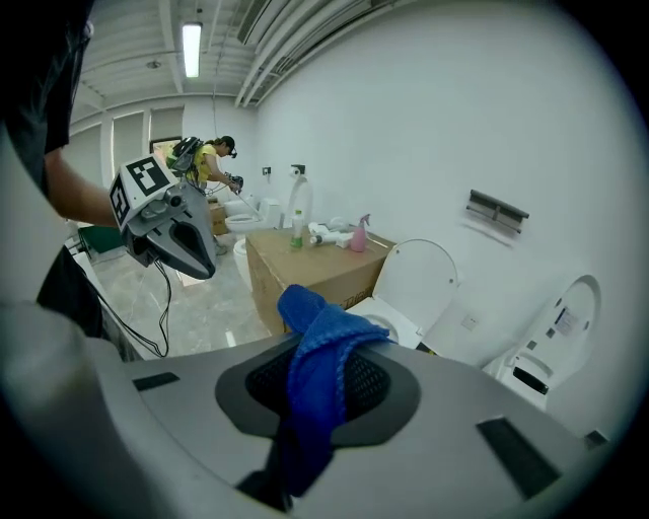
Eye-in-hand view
Which one is closer up, the point at column 365, row 197 or the point at column 336, row 339?
A. the point at column 365, row 197
B. the point at column 336, row 339

B

What is the depth value of the point at column 182, row 295?
A. 0.65 metres
B. 1.13 metres

B

Pick the farther one: the point at column 213, row 209 or the point at column 415, row 292.
A. the point at column 415, row 292
B. the point at column 213, row 209

B

quick check: the point at column 449, row 208 or the point at column 185, row 216 closer to cam?
A. the point at column 185, row 216
B. the point at column 449, row 208

A

